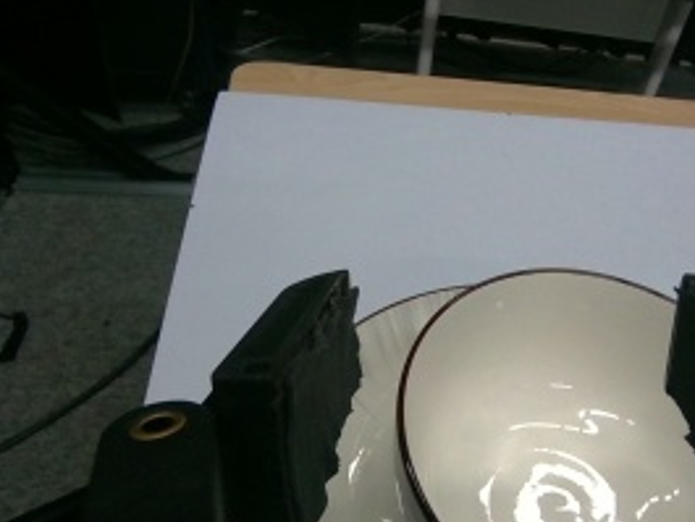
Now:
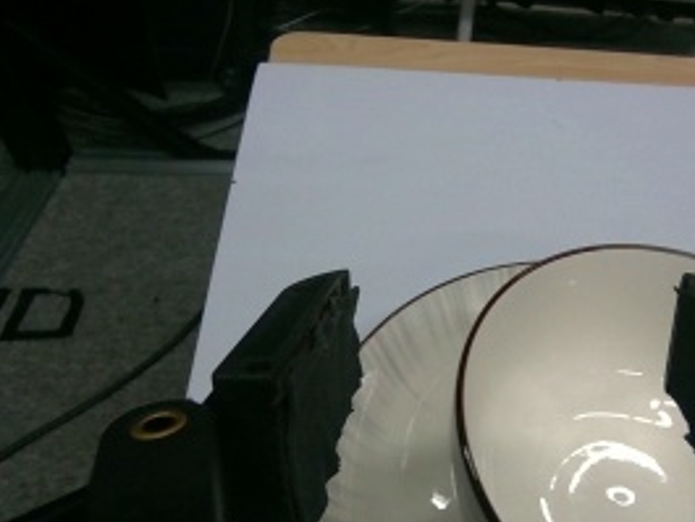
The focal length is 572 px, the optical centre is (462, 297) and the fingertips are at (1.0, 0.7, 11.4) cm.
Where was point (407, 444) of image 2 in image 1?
[355, 455]
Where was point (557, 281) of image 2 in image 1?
[489, 302]
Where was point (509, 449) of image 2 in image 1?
[449, 458]
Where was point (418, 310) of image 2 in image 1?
[368, 330]
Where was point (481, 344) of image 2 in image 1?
[421, 361]
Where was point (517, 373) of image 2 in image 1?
[457, 387]
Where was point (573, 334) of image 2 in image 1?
[508, 351]
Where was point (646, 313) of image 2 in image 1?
[577, 330]
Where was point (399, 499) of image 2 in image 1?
[347, 506]
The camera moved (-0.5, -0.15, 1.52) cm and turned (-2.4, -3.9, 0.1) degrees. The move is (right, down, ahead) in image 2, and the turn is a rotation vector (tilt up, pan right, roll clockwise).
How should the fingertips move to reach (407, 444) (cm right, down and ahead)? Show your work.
Same point in image 1: (355, 455)
Lens distortion: small
Corrected for the turn = (355, 455) rotated by (2.4, 3.9, -0.1) degrees = (396, 428)
Disparity in y = 428 - 444 = -16 px
Pixels from centre = 428 - 297 = 131 px
Depth = (focal length * move down - pixels from centre * move ahead) / disparity = (572 * (-0.15) - 131 * 1.52) / (-16) = (-85.8 - 199.12) / (-16) = -284.92 / (-16) = 17.8 cm
Right of the camera = (x - centre x) * depth / focal length = (407 - 462) * 17.8 / 572 = -1.7 cm
Down from the camera = (y - centre y) * depth / focal length = (444 - 297) * 17.8 / 572 = 4.6 cm
From the fingertips = (right, down, depth) - fingertips = (-1.7, 4.6, 17.8) - (1.0, 0.7, 11.4) = (-2.7, 3.9, 6.4) cm
Is that point where the fingertips would close? no
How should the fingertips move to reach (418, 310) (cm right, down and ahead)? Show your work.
Same point in image 1: (368, 330)
Lens distortion: small
Corrected for the turn = (368, 330) rotated by (2.4, 3.9, -0.1) degrees = (408, 306)
Disparity in x = 408 - 418 = -10 px
Pixels from centre = 408 - 462 = -54 px
Depth = (focal length * move right - pixels from centre * move ahead) / disparity = (572 * (-0.5) - (-54) * 1.52) / (-10) = (-286 - (-82.08)) / (-10) = -203.92 / (-10) = 20.4 cm
Right of the camera = (x - centre x) * depth / focal length = (418 - 462) * 20.4 / 572 = -1.6 cm
Down from the camera = (y - centre y) * depth / focal length = (310 - 297) * 20.4 / 572 = 0.5 cm
From the fingertips = (right, down, depth) - fingertips = (-1.6, 0.5, 20.4) - (1.0, 0.7, 11.4) = (-2.6, -0.2, 9.0) cm
Is that point where the fingertips would close? no
